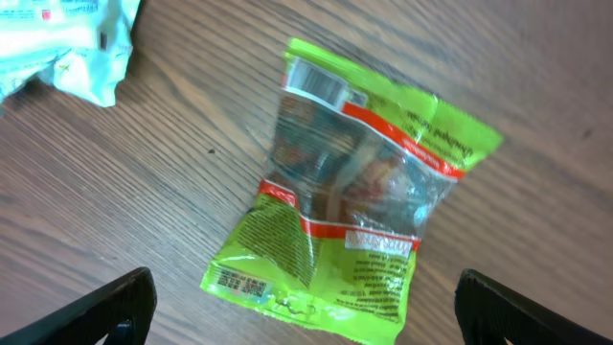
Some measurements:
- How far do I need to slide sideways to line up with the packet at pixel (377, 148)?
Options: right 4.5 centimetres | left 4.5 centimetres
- right 4.5 centimetres
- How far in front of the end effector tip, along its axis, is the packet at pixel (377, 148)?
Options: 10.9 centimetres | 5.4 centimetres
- 10.9 centimetres
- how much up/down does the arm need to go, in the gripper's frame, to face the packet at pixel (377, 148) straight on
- Up 0.5 centimetres.
